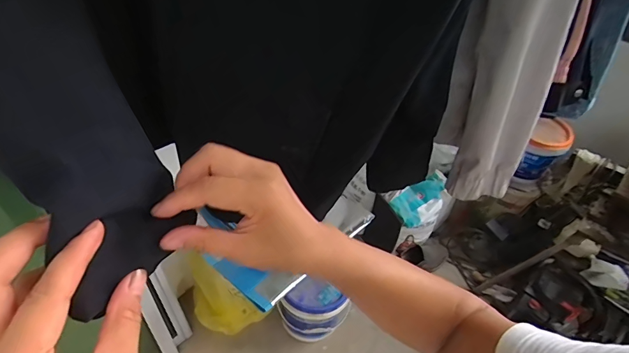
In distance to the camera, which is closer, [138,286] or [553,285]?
[138,286]

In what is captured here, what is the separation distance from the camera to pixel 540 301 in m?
1.364

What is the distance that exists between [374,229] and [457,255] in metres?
0.409

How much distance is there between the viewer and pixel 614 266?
1.608 meters

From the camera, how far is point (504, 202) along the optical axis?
1.794m

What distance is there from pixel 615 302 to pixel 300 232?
68.15 inches

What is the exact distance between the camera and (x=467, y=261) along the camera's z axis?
1.764 meters

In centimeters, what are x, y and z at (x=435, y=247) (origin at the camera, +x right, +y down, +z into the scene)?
(53.8, 31.7, 174.7)

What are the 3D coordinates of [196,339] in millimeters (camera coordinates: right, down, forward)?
(-433, 600, 1445)

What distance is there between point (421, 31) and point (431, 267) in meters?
1.482

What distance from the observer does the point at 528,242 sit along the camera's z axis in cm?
182.1

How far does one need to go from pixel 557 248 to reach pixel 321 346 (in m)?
0.971

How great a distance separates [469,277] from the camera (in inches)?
67.18

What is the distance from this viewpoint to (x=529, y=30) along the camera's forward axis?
1.581 feet

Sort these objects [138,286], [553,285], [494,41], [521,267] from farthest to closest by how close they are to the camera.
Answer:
[521,267]
[553,285]
[494,41]
[138,286]

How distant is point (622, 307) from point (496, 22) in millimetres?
1524

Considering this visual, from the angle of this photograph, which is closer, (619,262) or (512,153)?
(512,153)

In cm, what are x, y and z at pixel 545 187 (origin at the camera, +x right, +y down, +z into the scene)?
(100.1, 4.6, 169.8)

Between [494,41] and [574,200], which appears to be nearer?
[494,41]

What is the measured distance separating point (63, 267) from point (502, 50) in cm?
54.1

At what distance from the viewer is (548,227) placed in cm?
175.5

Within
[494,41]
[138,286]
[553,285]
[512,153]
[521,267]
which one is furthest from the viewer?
[521,267]

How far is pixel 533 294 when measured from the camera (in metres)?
1.372
